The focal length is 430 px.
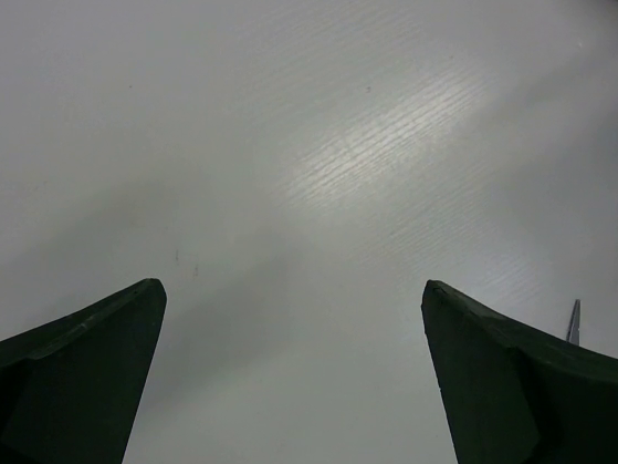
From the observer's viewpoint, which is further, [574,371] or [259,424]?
[259,424]

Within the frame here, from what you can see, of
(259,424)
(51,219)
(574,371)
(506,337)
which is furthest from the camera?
(259,424)

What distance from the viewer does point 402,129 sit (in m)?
0.314

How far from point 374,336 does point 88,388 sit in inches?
9.79

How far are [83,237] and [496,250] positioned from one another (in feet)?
0.985

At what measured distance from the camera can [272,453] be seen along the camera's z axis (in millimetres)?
319

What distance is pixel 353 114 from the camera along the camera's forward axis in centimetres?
30.8

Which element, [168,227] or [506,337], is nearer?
[506,337]

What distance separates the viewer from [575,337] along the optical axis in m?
0.345

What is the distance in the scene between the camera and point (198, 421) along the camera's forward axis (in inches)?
12.20

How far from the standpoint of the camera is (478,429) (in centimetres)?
10.1

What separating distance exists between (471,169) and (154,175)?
9.01 inches

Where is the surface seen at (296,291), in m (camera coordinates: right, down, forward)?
(-0.009, 0.043, 0.313)

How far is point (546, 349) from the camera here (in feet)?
0.273

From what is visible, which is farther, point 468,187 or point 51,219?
point 468,187

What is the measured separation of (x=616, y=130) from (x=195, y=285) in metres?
0.344

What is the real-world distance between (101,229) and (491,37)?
1.018 ft

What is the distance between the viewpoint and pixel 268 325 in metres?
0.312

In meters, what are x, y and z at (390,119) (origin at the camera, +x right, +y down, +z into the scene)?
(0.059, -0.081, 0.312)

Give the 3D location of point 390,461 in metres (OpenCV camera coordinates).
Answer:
(0.064, 0.180, 0.333)

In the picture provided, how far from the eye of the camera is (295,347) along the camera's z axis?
31.6cm

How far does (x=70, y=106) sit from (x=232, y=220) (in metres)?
0.129

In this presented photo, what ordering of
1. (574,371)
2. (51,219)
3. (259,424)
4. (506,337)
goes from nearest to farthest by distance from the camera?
(574,371), (506,337), (51,219), (259,424)
